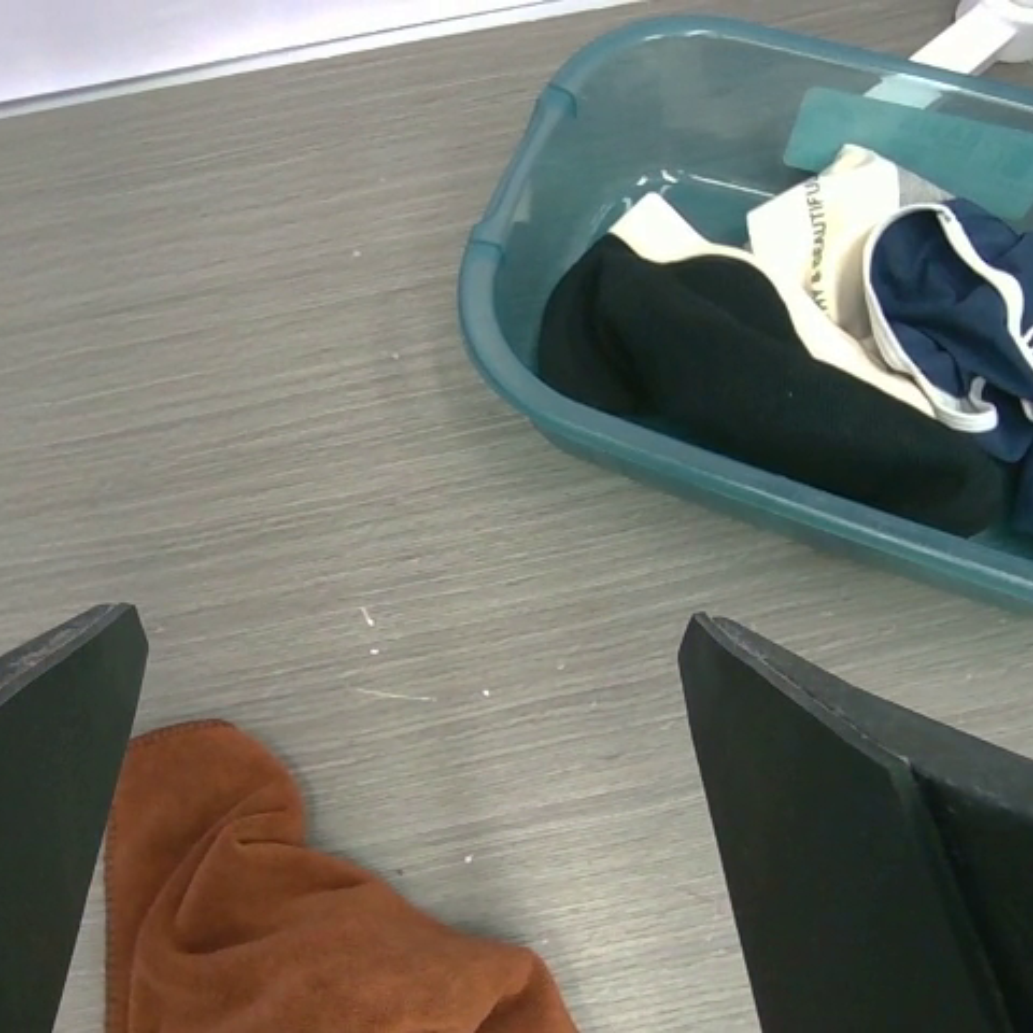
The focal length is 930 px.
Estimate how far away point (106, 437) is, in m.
0.494
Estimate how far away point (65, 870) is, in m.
0.118
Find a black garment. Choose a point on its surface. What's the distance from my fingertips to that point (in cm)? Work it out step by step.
Where the fingertips would meet: at (405, 634), depth ≈ 14.9 cm
Black garment: at (672, 349), depth ≈ 41.4 cm
Ahead = object depth - fingertip depth = 41.4 - 14.9 = 26.5 cm
Right of the fingertips ≈ 11.4 cm
Down from the fingertips ≈ -9.5 cm
Straight-line distance = √(ahead² + right² + down²) = √(26.5² + 11.4² + (-9.5)²) = 30.4 cm
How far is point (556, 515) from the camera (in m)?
0.462
